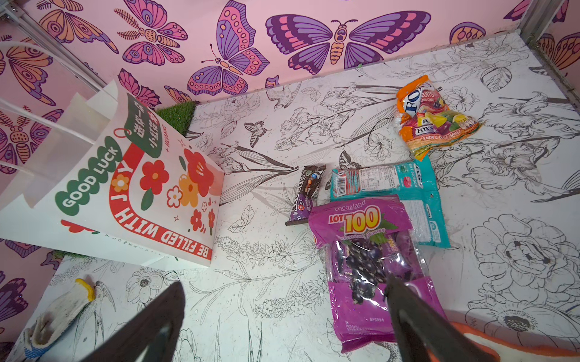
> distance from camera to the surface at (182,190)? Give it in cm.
34.2 cm
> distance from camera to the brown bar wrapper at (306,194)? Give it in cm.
38.3 cm
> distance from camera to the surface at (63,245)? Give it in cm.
28.3 cm
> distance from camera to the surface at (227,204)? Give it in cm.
46.4 cm
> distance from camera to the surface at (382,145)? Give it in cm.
40.9 cm
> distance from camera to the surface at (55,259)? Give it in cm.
58.6 cm
